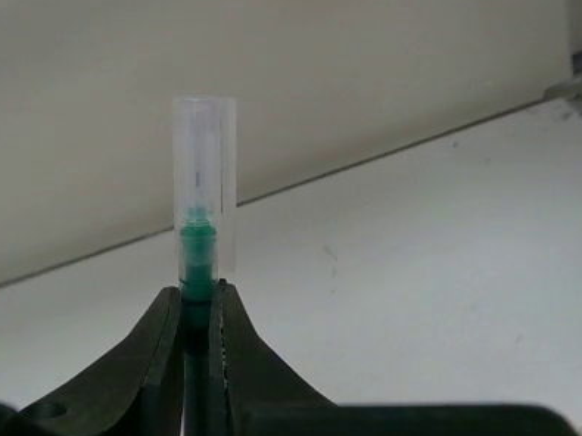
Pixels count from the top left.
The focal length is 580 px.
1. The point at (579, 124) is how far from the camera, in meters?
0.576 m
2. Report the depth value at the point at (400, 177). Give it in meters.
0.605 m
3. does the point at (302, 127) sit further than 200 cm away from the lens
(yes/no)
No
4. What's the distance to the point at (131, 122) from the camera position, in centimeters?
61.0 cm
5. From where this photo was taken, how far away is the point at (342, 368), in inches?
17.7 in
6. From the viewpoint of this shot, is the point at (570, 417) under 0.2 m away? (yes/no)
No
